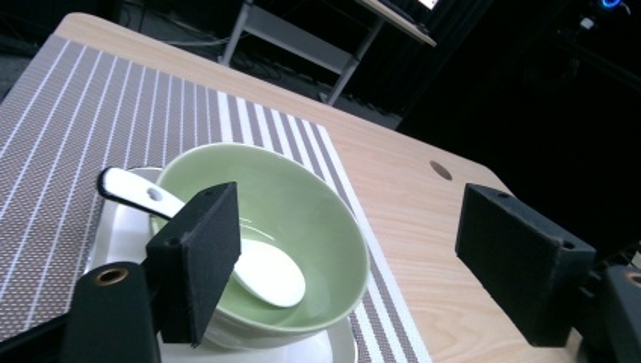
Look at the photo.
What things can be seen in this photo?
A green bowl with a white spoon in it, a white plate or tray, a striped placemat, a wooden table and black gripper fingers are in view.
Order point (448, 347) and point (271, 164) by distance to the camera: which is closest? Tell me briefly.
Should be point (271, 164).
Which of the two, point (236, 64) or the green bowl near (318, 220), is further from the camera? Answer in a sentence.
It would be point (236, 64).
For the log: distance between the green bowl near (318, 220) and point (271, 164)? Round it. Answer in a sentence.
It comes to 0.05 m.
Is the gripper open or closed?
It is open.
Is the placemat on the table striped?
Yes, it is.
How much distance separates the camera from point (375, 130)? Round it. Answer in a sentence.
It's about 0.55 m away.
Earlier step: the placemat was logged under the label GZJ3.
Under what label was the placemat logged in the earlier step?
The placemat was logged under the label GZJ3.
